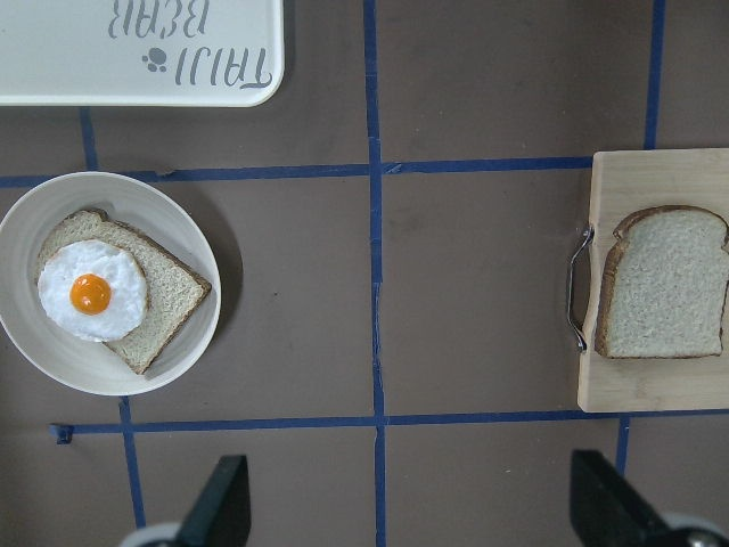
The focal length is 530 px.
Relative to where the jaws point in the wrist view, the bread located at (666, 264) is 3.2 centimetres up.
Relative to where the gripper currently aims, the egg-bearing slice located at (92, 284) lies 24.7 centimetres to the left and 1.6 centimetres up.
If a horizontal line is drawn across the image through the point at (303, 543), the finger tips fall above it.
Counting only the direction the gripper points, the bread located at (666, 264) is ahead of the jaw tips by 30.0 centimetres.
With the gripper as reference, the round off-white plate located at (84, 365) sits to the left.
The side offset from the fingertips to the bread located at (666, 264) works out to 24.5 centimetres to the right.
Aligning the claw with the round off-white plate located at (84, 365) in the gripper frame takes 27.1 centimetres to the left and 6.2 centimetres down.
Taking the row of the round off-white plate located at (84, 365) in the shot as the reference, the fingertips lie below it.
